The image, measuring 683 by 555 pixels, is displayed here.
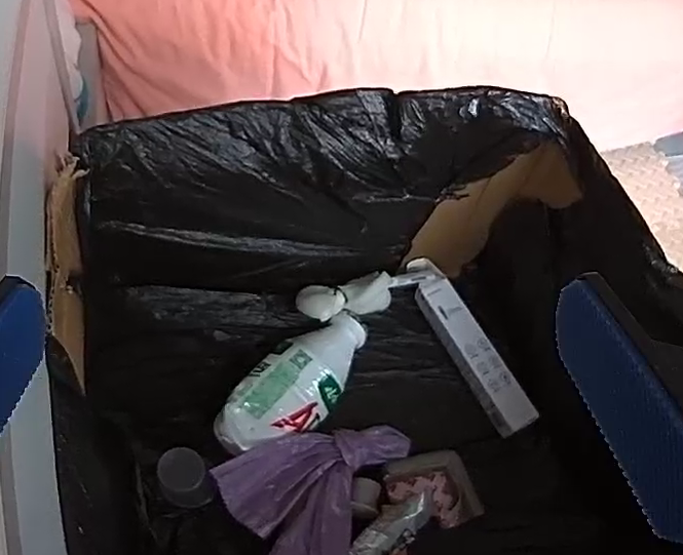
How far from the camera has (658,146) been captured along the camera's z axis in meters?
1.339

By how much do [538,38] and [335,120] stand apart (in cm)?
64.9

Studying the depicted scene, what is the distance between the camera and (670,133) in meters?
1.256

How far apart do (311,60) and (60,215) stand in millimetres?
572

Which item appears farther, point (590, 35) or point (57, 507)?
point (590, 35)

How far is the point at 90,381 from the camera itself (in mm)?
336

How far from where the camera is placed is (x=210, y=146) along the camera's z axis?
0.356 metres

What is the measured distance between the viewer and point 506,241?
49.4 cm

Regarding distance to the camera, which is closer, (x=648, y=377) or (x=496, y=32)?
(x=648, y=377)

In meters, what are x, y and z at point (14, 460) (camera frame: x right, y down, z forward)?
(-0.099, 0.063, 0.176)

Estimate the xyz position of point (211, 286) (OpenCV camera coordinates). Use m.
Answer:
(-0.097, 0.008, 0.473)

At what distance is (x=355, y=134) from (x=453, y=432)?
25.0 cm

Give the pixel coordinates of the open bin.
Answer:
(517, 125)

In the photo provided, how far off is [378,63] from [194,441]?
0.596 m

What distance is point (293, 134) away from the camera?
370 mm

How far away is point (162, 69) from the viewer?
2.455 feet

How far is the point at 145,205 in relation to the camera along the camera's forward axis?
377mm

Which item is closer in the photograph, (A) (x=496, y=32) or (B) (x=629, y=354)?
(B) (x=629, y=354)
